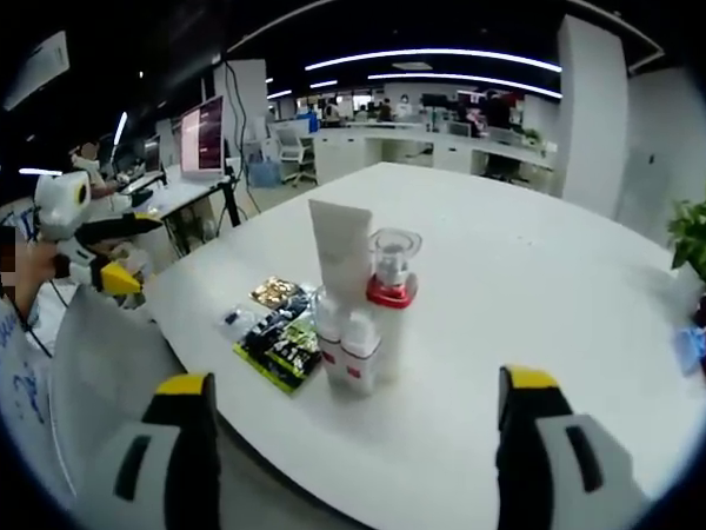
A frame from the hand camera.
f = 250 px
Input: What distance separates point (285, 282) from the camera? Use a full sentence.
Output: Point (285, 282) has a depth from the camera of 0.414 m.
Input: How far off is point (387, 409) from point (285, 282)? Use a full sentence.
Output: As the crow flies, point (285, 282) to point (387, 409) is 0.271 m.
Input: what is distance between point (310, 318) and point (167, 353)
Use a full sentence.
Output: The straight-line distance between point (310, 318) and point (167, 353) is 0.242 m.
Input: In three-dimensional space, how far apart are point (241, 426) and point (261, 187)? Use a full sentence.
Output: The actual distance between point (241, 426) and point (261, 187) is close to 3.665 m.
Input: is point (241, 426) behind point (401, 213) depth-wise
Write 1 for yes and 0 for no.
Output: 0
